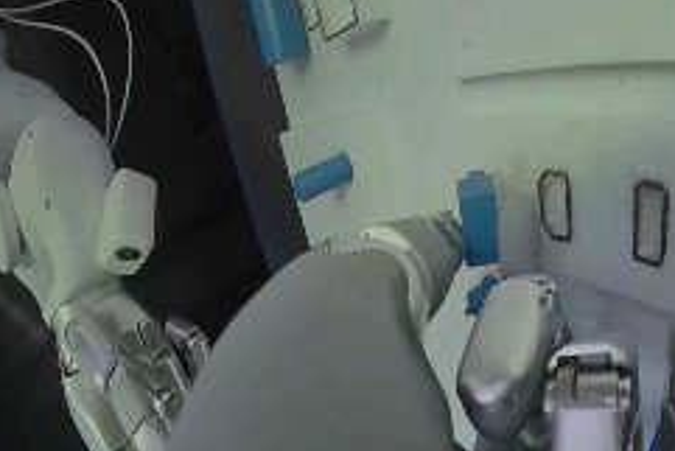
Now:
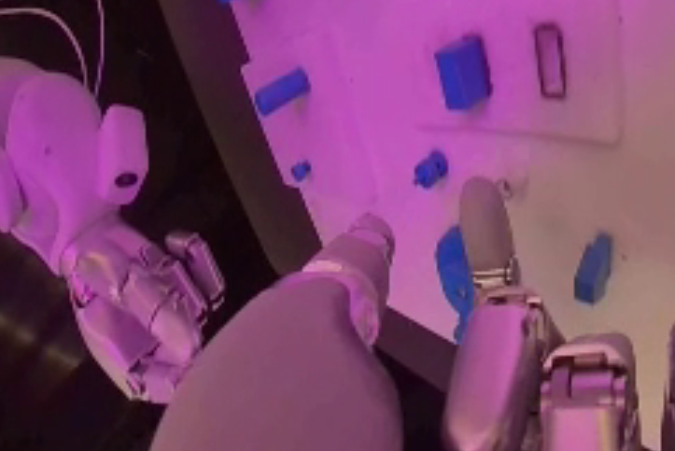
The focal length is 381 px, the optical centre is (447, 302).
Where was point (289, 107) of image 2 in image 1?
[329, 195]
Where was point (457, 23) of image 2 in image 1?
[539, 154]
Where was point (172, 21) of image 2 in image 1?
[212, 66]
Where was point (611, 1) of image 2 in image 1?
out of view
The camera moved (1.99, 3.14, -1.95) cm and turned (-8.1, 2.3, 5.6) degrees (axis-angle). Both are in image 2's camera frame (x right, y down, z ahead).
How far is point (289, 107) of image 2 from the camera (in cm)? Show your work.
Same point in image 1: (329, 195)
Lens distortion: too large to triangulate
Depth by eye ≈ 27.1 cm
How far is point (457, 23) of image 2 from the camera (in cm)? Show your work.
Same point in image 1: (539, 154)
Lens distortion: too large to triangulate
Depth by eye ≈ 15.1 cm
